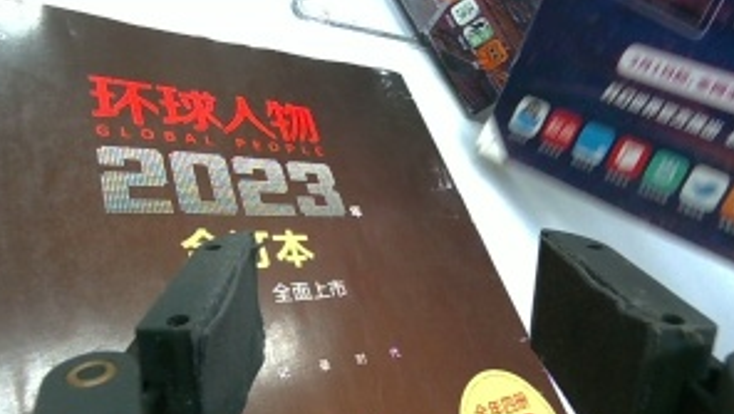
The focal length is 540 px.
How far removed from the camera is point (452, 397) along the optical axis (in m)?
0.166

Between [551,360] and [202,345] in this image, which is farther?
[551,360]

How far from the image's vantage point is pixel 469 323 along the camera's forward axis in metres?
0.190

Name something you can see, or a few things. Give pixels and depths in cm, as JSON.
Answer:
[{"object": "purple magazine", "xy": [725, 95], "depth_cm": 21.0}, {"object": "dark magazine", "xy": [16, 182], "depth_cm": 13.0}]

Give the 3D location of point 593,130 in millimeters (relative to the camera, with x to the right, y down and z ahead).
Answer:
(99, -33, 239)

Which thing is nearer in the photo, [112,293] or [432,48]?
[112,293]

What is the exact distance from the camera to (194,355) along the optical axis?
0.065 meters

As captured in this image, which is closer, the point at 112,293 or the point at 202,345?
the point at 202,345

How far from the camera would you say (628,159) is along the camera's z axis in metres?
0.234

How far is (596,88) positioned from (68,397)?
233 mm

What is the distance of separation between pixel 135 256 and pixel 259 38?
11.8cm

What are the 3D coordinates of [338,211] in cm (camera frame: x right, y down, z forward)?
(-1.0, 0.2, 18.6)

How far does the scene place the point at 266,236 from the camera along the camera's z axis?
16.3 cm

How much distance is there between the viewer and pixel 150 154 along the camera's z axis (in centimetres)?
15.6

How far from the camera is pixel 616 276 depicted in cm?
8.5

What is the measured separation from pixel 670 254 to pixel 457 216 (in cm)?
16.8

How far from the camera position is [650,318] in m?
0.072
